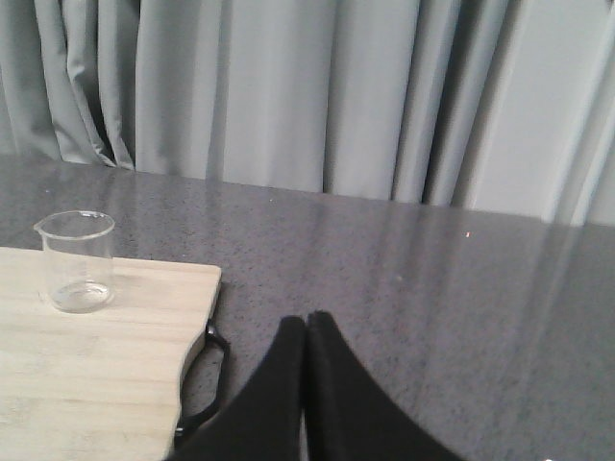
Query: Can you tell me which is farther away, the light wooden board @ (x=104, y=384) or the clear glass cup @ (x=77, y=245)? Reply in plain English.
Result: The clear glass cup is the farther one.
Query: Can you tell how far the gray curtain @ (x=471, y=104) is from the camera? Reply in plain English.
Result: It's 71.1 cm away.
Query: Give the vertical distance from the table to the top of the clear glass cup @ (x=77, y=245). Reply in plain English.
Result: It reaches 7.6 cm.
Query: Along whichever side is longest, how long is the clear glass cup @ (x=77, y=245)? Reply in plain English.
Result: I make the clear glass cup @ (x=77, y=245) about 7.4 cm.
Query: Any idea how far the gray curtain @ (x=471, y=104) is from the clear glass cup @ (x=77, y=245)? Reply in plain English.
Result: Just about 58.9 cm.
